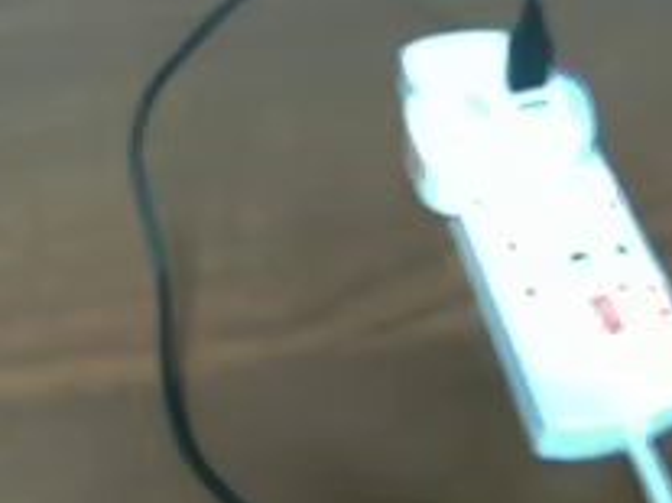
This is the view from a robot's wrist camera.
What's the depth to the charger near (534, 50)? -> 39.8 centimeters
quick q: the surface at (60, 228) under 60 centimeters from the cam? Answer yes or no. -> Yes
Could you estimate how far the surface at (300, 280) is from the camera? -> 43.1 centimeters
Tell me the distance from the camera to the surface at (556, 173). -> 41.3 centimeters
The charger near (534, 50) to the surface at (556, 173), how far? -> 4.7 centimeters
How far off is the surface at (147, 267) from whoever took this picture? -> 43.9 centimeters
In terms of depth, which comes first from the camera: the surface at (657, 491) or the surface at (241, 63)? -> The surface at (657, 491)
